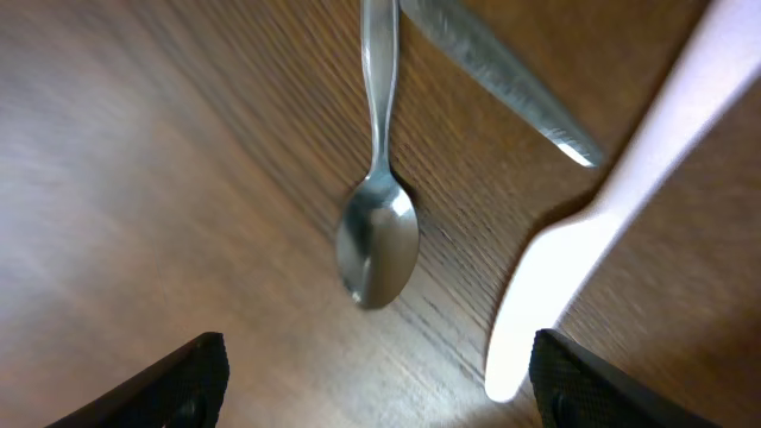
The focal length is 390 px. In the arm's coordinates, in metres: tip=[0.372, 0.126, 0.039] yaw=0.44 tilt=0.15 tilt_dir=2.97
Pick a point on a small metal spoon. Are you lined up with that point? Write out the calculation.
Small metal spoon: pixel (379, 238)
Where the gripper would land: (394, 268)
Error right in the picture ≈ -0.005 m
Error up in the picture ≈ 0.011 m
Picture right, in the arm's axes = (cos(yaw), sin(yaw)) = (cos(0.44), sin(0.44)) = (0.905, 0.426)
Picture up, in the arm's axes = (-sin(yaw), cos(yaw)) = (-0.426, 0.905)
Move = error right × picture right + error up × picture up = -0.005 × (0.905, 0.426) + 0.011 × (-0.426, 0.905) = (-0.009, 0.008) m
Target = tip + move = (0.372, 0.126) + (-0.009, 0.008) = (0.363, 0.134) m
Distance to move = √((-0.009)² + 0.008²) = 0.012 m
Lined up (within 0.02 m)? 0.012 < 0.02, so yes
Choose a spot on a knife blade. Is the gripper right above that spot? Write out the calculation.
Knife blade: pixel (500, 77)
Where the gripper would land: (394, 268)
Error right in the picture ≈ 0.029 m
Error up in the picture ≈ 0.062 m
Picture right, in the arm's axes = (cos(yaw), sin(yaw)) = (cos(0.44), sin(0.44)) = (0.905, 0.426)
Picture up, in the arm's axes = (-sin(yaw), cos(yaw)) = (-0.426, 0.905)
Move = error right × picture right + error up × picture up = 0.029 × (0.905, 0.426) + 0.062 × (-0.426, 0.905) = (0.000, 0.068) m
Target = tip + move = (0.372, 0.126) + (0.000, 0.068) = (0.372, 0.194) m
Distance to move = √(0.000² + 0.068²) = 0.068 m
Lined up (within 0.02 m)? 0.068 ≥ 0.02, so no
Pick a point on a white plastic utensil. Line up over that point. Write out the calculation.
White plastic utensil: pixel (595, 226)
Where the gripper would land: (394, 268)
Error right in the picture ≈ 0.065 m
Error up in the picture ≈ 0.018 m
Picture right, in the arm's axes = (cos(yaw), sin(yaw)) = (cos(0.44), sin(0.44)) = (0.905, 0.426)
Picture up, in the arm's axes = (-sin(yaw), cos(yaw)) = (-0.426, 0.905)
Move = error right × picture right + error up × picture up = 0.065 × (0.905, 0.426) + 0.018 × (-0.426, 0.905) = (0.051, 0.044) m
Target = tip + move = (0.372, 0.126) + (0.051, 0.044) = (0.423, 0.170) m
Distance to move = √(0.051² + 0.044²) = 0.067 m
Lined up before the move (within 0.02 m)? 0.067 ≥ 0.02, so no
